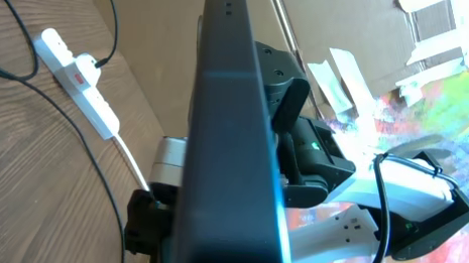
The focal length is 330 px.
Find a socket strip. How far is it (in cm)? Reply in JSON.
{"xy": [81, 72], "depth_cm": 52.3}
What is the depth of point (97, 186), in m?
0.528
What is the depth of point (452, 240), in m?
1.114
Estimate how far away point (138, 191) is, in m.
0.216
